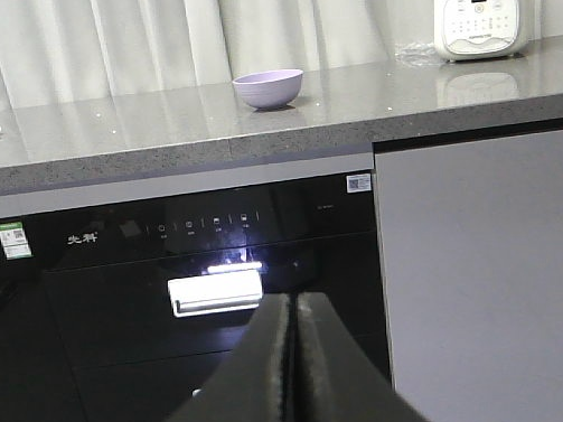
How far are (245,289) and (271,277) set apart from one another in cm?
5.2

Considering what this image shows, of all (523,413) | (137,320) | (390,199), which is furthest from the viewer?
(523,413)

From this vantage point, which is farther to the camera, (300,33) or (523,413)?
(300,33)

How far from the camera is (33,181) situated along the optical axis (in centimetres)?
91.5

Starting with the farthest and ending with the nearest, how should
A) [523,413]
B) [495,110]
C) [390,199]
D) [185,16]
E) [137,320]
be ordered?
[185,16] → [523,413] → [137,320] → [390,199] → [495,110]

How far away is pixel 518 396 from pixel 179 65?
3.650ft

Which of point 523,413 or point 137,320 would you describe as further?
point 523,413

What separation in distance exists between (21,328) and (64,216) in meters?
0.242

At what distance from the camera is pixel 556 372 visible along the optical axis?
105.3 cm

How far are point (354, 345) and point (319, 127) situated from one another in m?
0.791

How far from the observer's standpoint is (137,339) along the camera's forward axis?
3.428ft

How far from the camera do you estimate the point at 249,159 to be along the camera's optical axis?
0.905 m

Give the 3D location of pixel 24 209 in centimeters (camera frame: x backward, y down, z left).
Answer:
(-94.8, -0.2, 42.7)

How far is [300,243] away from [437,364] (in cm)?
35.8

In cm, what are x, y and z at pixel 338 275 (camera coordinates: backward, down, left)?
(-99.1, 11.5, -10.1)

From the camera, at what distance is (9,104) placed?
153.6 cm

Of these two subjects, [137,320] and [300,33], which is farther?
[300,33]

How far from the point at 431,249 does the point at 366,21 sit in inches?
28.42

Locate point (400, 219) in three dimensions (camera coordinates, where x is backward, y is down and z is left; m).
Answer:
(-0.941, 0.015, -0.201)

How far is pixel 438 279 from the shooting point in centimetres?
98.3

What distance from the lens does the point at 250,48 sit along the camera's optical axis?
1.471 meters

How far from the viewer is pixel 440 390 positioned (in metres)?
1.079

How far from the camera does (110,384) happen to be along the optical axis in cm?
108.3
